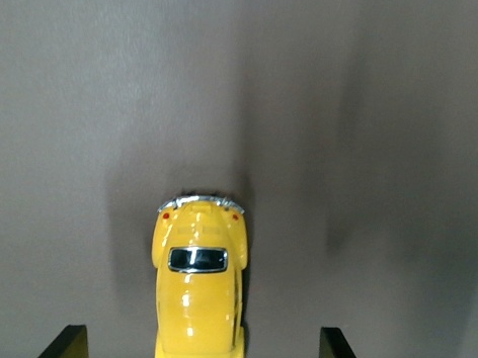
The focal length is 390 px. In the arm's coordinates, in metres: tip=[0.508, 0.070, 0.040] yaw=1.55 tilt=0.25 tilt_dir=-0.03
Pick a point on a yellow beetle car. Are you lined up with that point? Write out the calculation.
Yellow beetle car: at (201, 232)
Spot straight below the gripper: (207, 310)
Offset right in the picture ≈ -0.002 m
Offset up in the picture ≈ 0.035 m
Picture right, in the arm's axes = (cos(yaw), sin(yaw)) = (cos(1.55), sin(1.55)) = (0.021, 1.000)
Picture up, in the arm's axes = (-sin(yaw), cos(yaw)) = (-1.000, 0.021)
Move = offset right × picture right + offset up × picture up = -0.002 × (0.021, 1.000) + 0.035 × (-1.000, 0.021) = (-0.035, -0.001) m
New position = tip + move = (0.508, 0.070) + (-0.035, -0.001) = (0.473, 0.069) m
Distance to move = √((-0.035)² + (-0.001)²) = 0.035 m
Lined up (within 0.02 m)? 0.035 ≥ 0.02, so no
